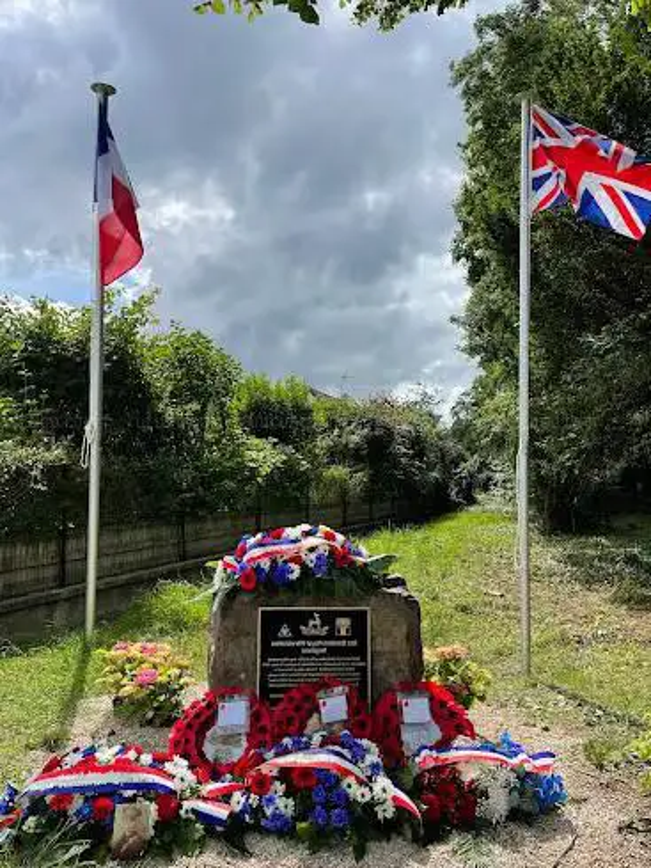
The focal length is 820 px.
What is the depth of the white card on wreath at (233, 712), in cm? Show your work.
Edge pixels: (236, 694), (236, 730)
Actual size ≈ 21.4 cm
Size in the image = 730 - 694 = 36 px
Distance = focal length * actual size / size in the image = 820 * 21.4 / 36 = 487.4 cm
